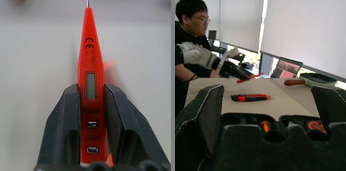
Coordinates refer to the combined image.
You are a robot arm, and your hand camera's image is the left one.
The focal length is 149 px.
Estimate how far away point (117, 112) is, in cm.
6.6
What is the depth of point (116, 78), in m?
0.164
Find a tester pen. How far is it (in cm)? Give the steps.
Pixel: (90, 88)
Edges: (78, 77), (103, 76)
Apparent span = sqrt((103 - 78)^2 + (77 - 76)^2) = 25 px
True span: about 1.5 cm
Depth = focal length * true span / apparent span = 149 * 1.5 / 25 = 8.9 cm
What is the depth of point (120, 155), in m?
0.066
